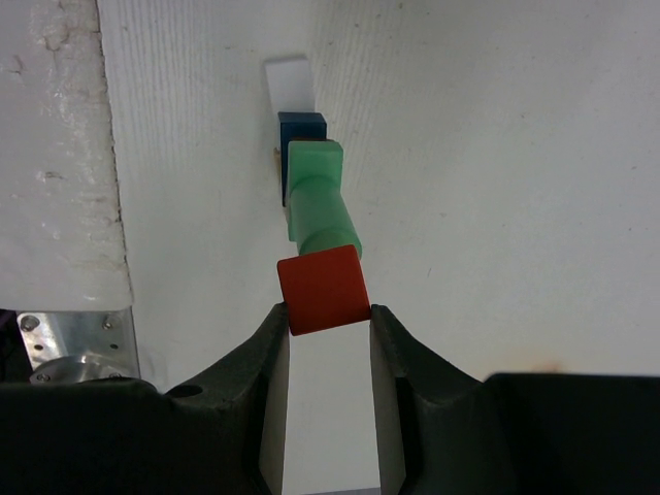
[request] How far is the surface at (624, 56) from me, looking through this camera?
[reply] 30 centimetres
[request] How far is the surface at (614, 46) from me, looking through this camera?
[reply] 30 centimetres
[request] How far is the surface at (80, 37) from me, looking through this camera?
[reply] 24 centimetres
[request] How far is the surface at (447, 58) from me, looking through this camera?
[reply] 28 centimetres
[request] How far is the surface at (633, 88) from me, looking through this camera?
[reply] 32 centimetres
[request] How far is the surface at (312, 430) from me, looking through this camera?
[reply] 48 centimetres
